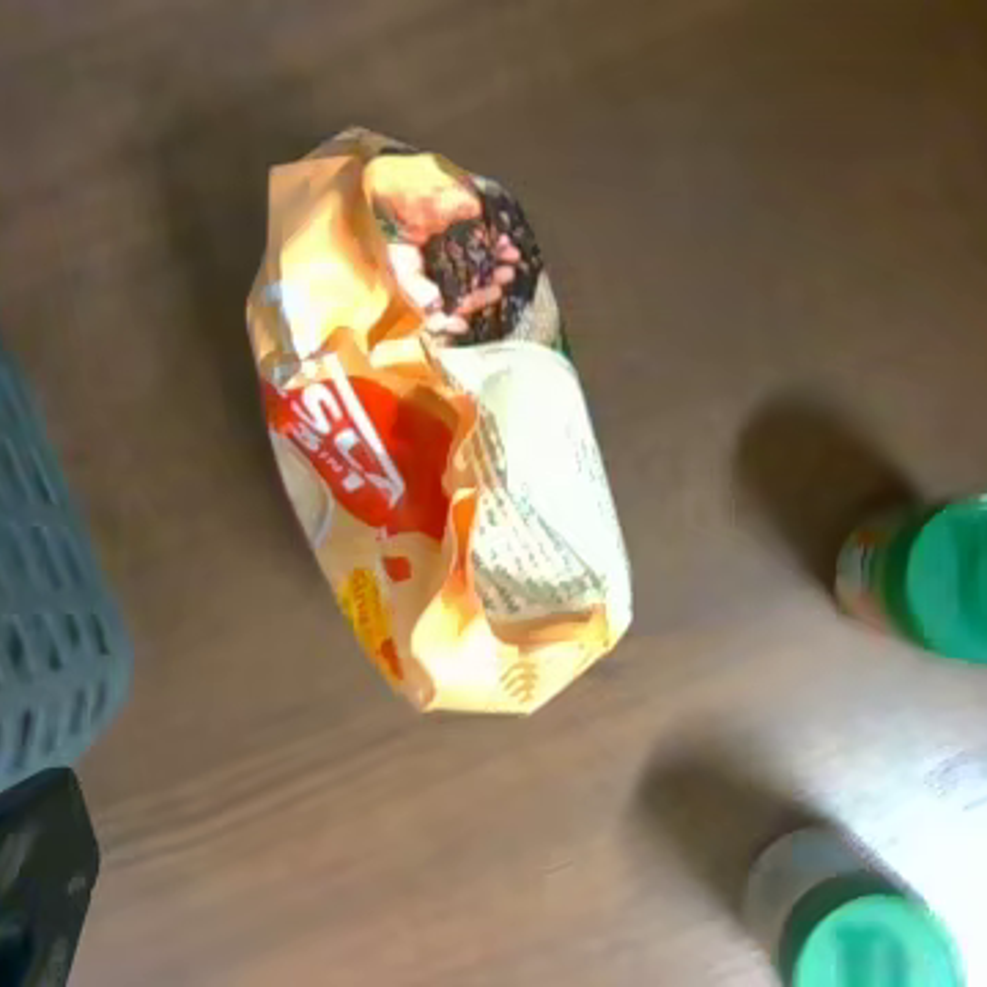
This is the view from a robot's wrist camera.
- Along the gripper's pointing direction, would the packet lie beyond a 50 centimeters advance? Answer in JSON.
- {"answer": false}
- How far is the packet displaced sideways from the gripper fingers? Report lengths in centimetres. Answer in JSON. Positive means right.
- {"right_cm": -4.7}
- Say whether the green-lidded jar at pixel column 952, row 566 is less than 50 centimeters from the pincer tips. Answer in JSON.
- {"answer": true}
